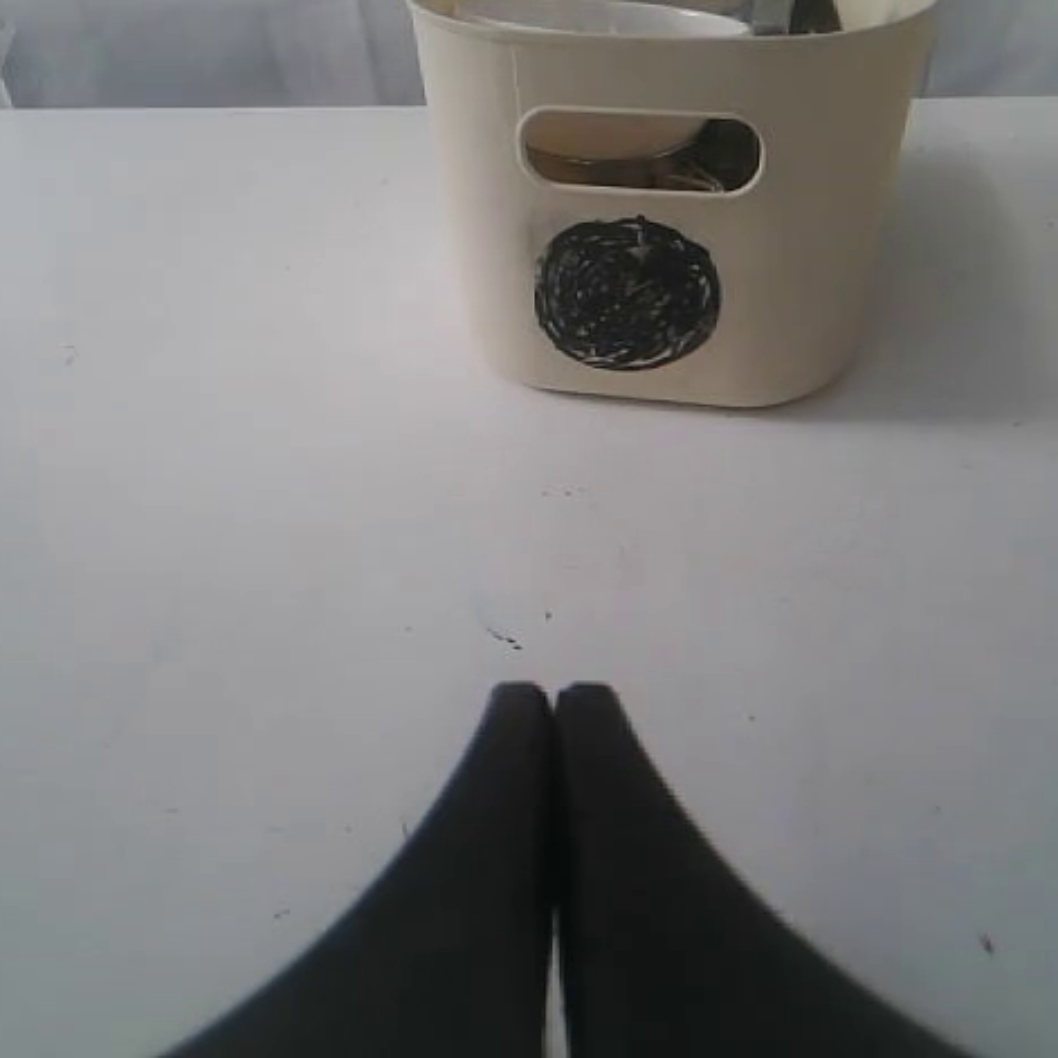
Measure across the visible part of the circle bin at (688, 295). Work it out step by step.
Physical size ≈ 15.3 cm
Edge pixels: (443, 193), (888, 193)
Apparent size = 888 - 443 = 445 px
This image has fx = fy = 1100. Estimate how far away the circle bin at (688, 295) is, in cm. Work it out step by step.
Depth = focal length × physical size / apparent size = 1100 × 15.3 / 445 = 37.8 cm
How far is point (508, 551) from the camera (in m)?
0.365
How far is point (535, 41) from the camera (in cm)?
33.7
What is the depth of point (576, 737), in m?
0.102
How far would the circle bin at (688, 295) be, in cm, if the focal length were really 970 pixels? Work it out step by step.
Depth = focal length × physical size / apparent size = 970 × 15.3 / 445 = 33.4 cm
